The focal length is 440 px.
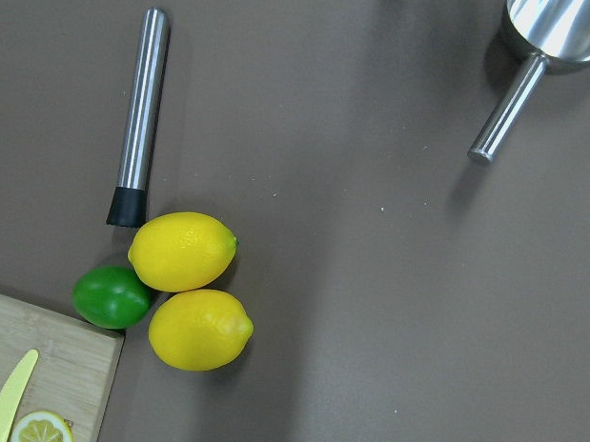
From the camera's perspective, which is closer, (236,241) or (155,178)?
(236,241)

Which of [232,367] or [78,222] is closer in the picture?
[232,367]

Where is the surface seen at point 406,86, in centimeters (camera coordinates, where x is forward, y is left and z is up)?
(39.2, -9.9, 12.0)

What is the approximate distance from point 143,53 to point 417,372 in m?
0.375

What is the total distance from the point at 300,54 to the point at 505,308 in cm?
28.7

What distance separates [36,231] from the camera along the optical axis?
429 mm

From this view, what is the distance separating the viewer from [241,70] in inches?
16.20

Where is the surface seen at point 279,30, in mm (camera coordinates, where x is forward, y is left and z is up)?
(409, 14, 177)

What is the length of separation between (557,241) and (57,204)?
45.6 centimetres

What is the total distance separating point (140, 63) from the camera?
15.84 inches

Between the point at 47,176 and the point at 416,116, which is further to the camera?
the point at 47,176

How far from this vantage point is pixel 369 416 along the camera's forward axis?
1.252 feet

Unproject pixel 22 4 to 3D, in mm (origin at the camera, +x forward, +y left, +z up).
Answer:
(444, 277, 221)

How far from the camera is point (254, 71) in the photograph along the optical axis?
0.410m

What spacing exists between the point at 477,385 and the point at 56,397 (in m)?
0.371

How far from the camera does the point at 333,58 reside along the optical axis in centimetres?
40.1

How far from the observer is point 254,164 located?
405 mm

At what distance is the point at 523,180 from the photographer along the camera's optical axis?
0.375 m

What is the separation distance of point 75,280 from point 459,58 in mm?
409

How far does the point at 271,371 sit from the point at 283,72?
10.72 inches

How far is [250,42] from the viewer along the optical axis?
412 mm
